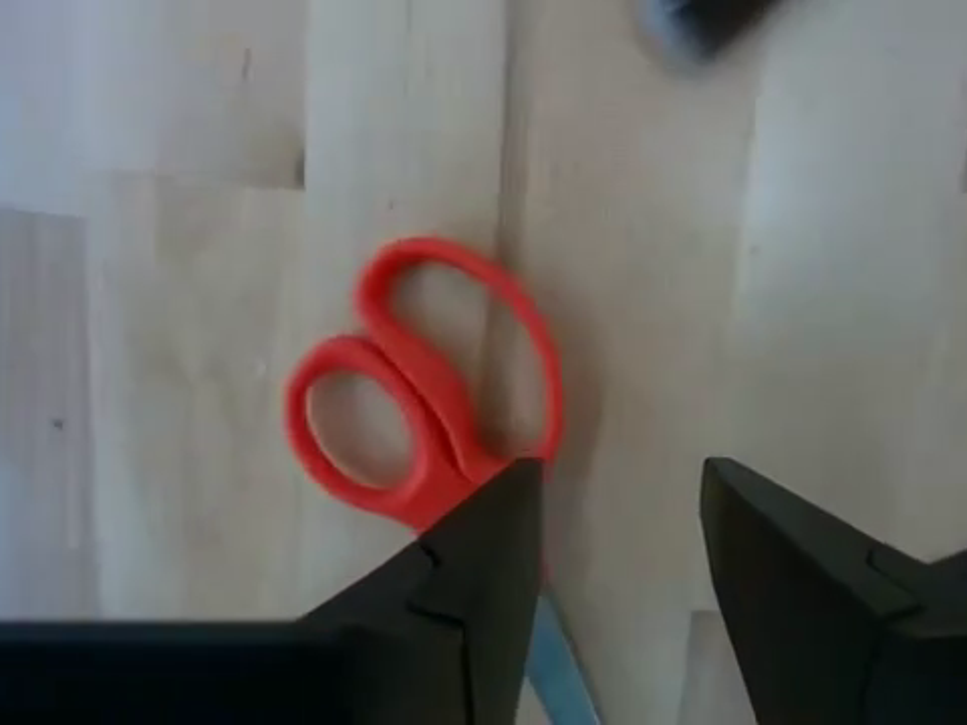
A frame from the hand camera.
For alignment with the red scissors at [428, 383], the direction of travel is left.
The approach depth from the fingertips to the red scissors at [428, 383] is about 1 inch.
